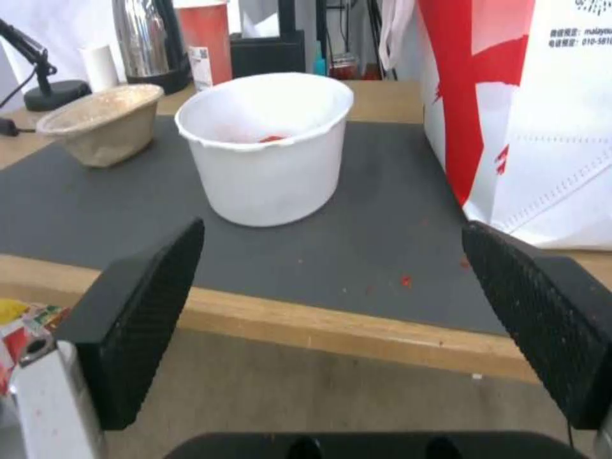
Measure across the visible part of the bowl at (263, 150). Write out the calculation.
True span ≈ 17.9 cm
Edges: (197, 170), (345, 126)
Span in the image = sqrt((345 - 197)^2 + (170 - 126)^2) = 154 px
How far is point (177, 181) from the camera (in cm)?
48.0
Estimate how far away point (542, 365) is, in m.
0.08
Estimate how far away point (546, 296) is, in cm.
8.0
